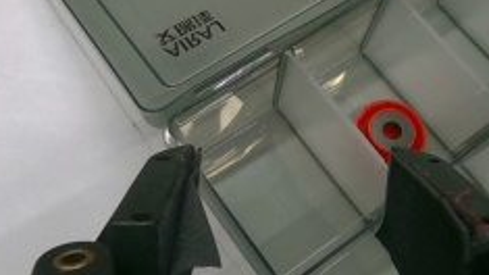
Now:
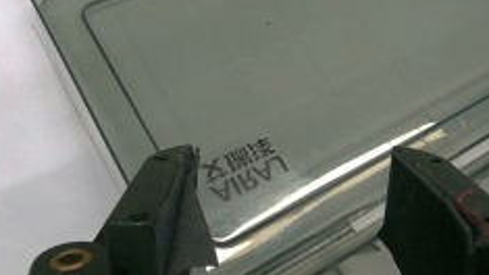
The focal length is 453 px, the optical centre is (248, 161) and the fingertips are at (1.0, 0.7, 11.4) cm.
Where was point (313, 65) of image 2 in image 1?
out of view
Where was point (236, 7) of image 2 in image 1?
out of view
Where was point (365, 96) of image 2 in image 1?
out of view
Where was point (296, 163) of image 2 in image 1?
[232, 24]
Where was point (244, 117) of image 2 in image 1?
[190, 1]
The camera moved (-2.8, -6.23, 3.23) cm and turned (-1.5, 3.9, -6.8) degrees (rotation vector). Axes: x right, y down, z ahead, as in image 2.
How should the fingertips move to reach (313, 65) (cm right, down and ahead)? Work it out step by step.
Match in image 1: out of view, so can't triangulate
Estimated depth: about 18.3 cm
Right of the camera = (x - centre x) * depth / focal length = (313 - 248) * 18.3 / 453 = 2.6 cm
Down from the camera = (y - centre y) * depth / focal length = (65 - 161) * 18.3 / 453 = -3.9 cm
Offset = (right, down, depth) - fingertips = (2.6, -3.9, 18.3) - (1.0, 0.7, 11.4) = (1.6, -4.6, 6.9) cm
Would the fingertips close on that exact spot? no
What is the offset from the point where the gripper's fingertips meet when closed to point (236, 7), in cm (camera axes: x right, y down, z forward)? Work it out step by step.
Match in image 1: out of view, so can't triangulate
Estimated depth: about 18.6 cm
Right of the camera = (x - centre x) * depth / focal length = (236 - 248) * 18.6 / 453 = -0.5 cm
Down from the camera = (y - centre y) * depth / focal length = (7 - 161) * 18.6 / 453 = -6.3 cm
Offset = (right, down, depth) - fingertips = (-0.5, -6.3, 18.6) - (1.0, 0.7, 11.4) = (-1.5, -7.0, 7.2) cm
Would the fingertips close on that exact spot? no
